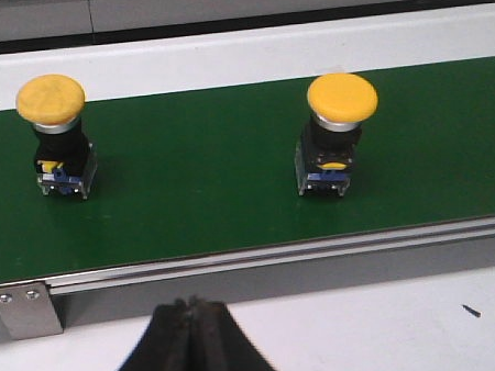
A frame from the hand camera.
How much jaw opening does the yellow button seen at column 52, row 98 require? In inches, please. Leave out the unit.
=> 1.4
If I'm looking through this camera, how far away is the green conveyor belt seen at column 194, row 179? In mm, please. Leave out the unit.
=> 363
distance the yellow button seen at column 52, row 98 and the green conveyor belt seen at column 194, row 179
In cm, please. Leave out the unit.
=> 10.9
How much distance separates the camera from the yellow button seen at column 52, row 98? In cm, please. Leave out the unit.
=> 30.0
